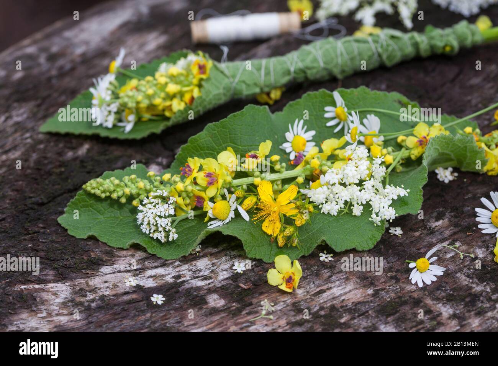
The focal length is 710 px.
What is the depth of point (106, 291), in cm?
34.8
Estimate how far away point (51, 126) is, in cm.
43.9
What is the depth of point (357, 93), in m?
0.394
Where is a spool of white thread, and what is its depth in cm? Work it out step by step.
Position in the image: (244, 26)
Endpoints: (192, 33), (300, 21)
Size in the image = √((300 - 192)² + (33 - 21)²) = 109 px
Actual size ≈ 7.6 cm
Depth = focal length · actual size / size in the image = 710 · 7.6 / 109 = 49.5 cm
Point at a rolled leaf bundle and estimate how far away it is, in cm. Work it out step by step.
Position in the image: (235, 79)
Endpoints: (40, 128), (490, 34)
Size in the image = √((490 - 40)² + (128 - 34)²) = 460 px
Actual size ≈ 28.2 cm
Depth = focal length · actual size / size in the image = 710 · 28.2 / 460 = 43.5 cm
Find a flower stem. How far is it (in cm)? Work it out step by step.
Position in the image: (274, 176)
Endpoints: (231, 183), (312, 169)
Size in the image = √((312 - 231)² + (183 - 169)²) = 82 px
Actual size ≈ 4.2 cm
Depth = focal length · actual size / size in the image = 710 · 4.2 / 82 = 36.4 cm
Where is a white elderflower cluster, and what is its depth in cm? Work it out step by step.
Position in the image: (357, 190)
Endpoints: (302, 190), (408, 190)
Size in the image = 408 - 302 = 106 px
Actual size ≈ 5.3 cm
Depth = focal length · actual size / size in the image = 710 · 5.3 / 106 = 35.5 cm
